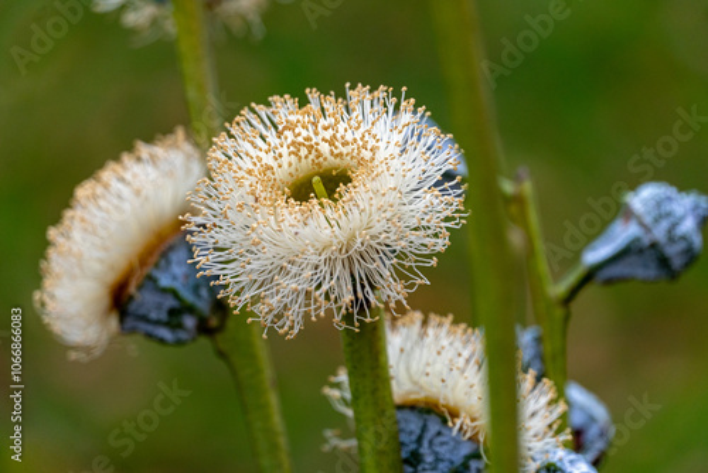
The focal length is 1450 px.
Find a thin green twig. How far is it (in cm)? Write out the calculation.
Pixel: (543, 285)
Edge pixels: (520, 172), (565, 424)
Apparent size = √((565 - 520)² + (424 - 172)²) = 256 px
Physical size ≈ 4.6 cm
Depth = focal length × physical size / apparent size = 1450 × 4.6 / 256 = 26.1 cm
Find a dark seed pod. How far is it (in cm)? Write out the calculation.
Pixel: (172, 299)
Edge pixels: (155, 339), (190, 248)
Apparent size = √((190 - 155)² + (339 - 248)²) = 97 px
Physical size ≈ 1.9 cm
Depth = focal length × physical size / apparent size = 1450 × 1.9 / 97 = 28.4 cm
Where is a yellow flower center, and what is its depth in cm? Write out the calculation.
Pixel: (319, 184)
Edge pixels: (289, 193), (350, 177)
Apparent size = √((350 - 289)² + (193 - 177)²) = 63 px
Physical size ≈ 1.1 cm
Depth = focal length × physical size / apparent size = 1450 × 1.1 / 63 = 25.3 cm
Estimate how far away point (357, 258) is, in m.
0.235
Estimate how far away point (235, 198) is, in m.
0.237
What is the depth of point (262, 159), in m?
0.244
